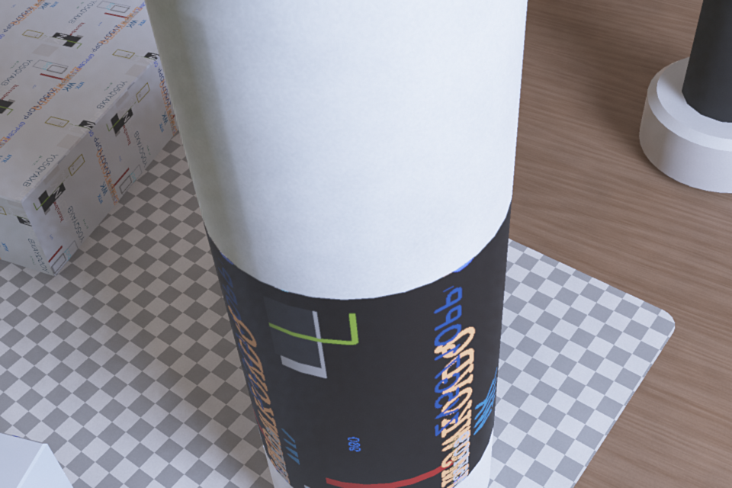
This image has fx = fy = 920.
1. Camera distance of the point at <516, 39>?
About 8.0 in.
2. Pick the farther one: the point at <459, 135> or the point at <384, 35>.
The point at <459, 135> is further away.
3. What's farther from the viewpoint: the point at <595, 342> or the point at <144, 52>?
Farther: the point at <144, 52>
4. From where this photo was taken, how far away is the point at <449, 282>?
Maybe 9.3 in.
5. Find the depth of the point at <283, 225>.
8.4 in, roughly.
